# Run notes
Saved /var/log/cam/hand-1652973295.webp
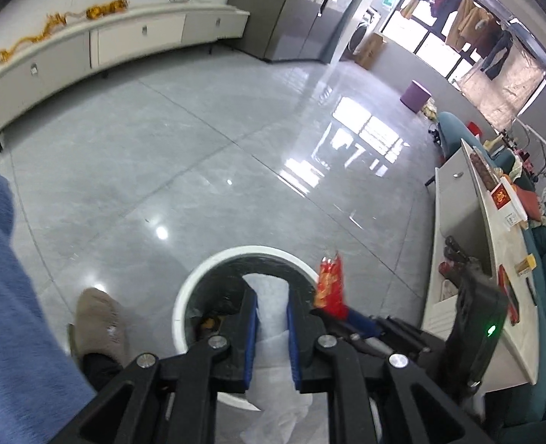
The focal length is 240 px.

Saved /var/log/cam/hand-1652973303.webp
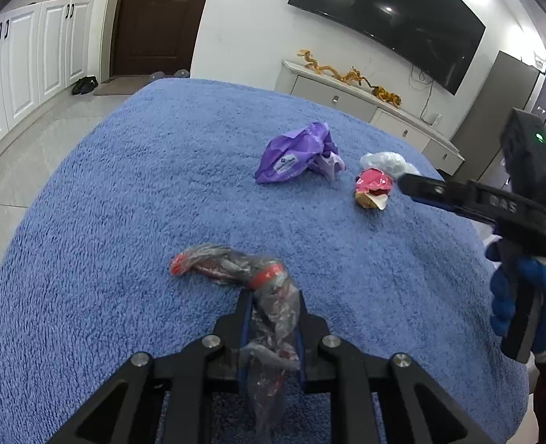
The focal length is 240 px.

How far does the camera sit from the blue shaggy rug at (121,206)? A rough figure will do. 14cm
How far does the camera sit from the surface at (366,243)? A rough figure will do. 19cm
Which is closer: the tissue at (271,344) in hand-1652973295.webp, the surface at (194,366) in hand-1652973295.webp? The surface at (194,366) in hand-1652973295.webp
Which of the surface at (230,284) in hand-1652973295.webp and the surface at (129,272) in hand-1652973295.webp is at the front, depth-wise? The surface at (230,284) in hand-1652973295.webp
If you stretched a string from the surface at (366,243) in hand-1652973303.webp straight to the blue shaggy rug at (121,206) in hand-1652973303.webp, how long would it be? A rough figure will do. 19cm
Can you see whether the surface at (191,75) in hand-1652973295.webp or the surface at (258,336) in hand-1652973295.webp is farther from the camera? The surface at (191,75) in hand-1652973295.webp
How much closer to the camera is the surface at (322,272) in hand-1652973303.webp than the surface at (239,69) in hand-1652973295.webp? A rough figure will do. 118cm
